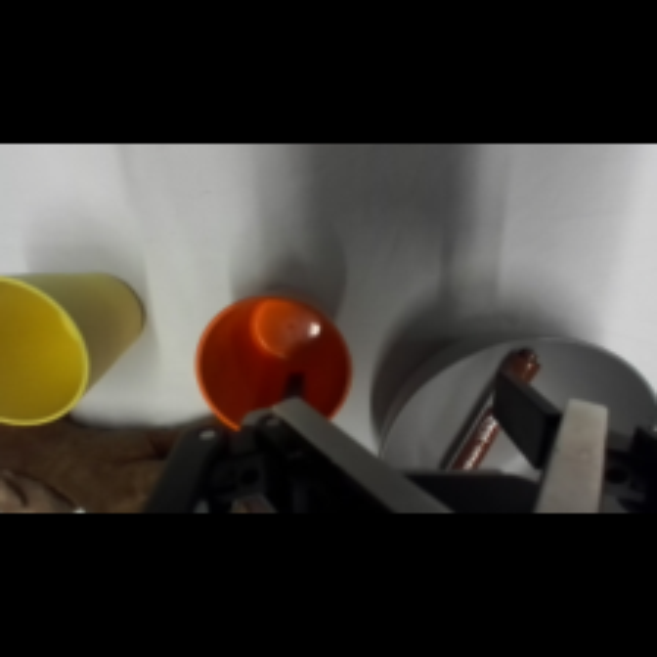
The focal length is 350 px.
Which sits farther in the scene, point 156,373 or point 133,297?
point 156,373

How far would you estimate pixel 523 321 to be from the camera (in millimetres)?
254

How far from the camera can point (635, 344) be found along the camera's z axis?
0.855 feet

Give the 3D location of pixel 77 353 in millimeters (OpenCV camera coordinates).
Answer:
(-172, 14, 242)

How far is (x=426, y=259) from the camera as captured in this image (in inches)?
9.50

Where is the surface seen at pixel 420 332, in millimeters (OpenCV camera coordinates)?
(66, 0, 256)

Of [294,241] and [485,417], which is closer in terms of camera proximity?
[294,241]

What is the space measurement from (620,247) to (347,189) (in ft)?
0.622

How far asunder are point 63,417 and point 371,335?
24.1 cm

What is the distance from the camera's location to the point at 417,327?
254mm

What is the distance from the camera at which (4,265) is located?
23.9cm

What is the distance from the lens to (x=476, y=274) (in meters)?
0.244

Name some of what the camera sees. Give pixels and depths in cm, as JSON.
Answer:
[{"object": "orange cup", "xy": [274, 362], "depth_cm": 24.7}, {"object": "yellow cup", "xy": [57, 347], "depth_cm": 23.5}]

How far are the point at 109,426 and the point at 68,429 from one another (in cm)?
2.8

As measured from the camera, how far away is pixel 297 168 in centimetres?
22.4

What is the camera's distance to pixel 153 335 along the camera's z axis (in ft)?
0.833

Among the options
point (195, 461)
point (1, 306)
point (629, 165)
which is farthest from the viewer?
point (629, 165)
